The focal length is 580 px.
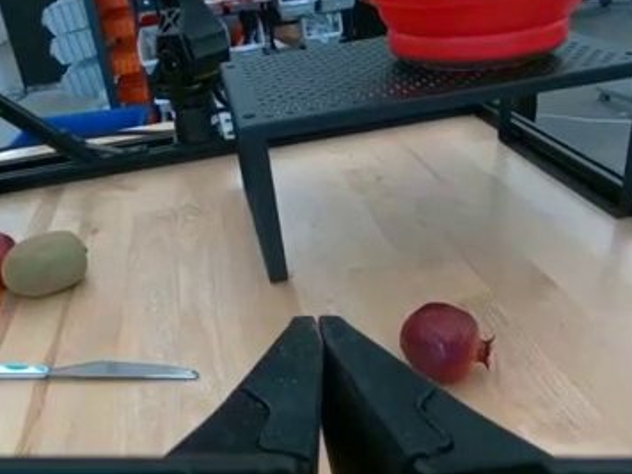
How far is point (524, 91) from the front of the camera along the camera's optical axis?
17.14 inches

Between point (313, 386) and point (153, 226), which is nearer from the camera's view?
point (313, 386)

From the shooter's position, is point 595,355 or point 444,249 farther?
point 444,249

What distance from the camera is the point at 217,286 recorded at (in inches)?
18.77

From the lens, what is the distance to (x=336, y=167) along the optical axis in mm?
674

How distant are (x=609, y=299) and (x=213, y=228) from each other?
1.137 ft

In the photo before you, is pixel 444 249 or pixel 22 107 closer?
pixel 444 249

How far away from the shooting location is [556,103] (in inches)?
135.45

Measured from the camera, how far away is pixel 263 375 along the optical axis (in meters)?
0.077

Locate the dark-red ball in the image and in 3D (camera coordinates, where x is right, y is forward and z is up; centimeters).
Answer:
(442, 339), at (7.3, 34.5, -6.1)

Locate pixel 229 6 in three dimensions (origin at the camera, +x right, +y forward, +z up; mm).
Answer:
(-361, 2350, 957)

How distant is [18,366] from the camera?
39.4 cm

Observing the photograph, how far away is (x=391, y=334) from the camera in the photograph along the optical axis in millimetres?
407

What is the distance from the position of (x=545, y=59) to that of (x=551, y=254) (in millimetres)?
155

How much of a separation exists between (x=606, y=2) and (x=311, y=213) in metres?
5.141

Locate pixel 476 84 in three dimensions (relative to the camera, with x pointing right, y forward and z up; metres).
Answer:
(0.117, 0.436, 0.113)

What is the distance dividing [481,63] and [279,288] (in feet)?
0.771

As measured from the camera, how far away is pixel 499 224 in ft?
1.731
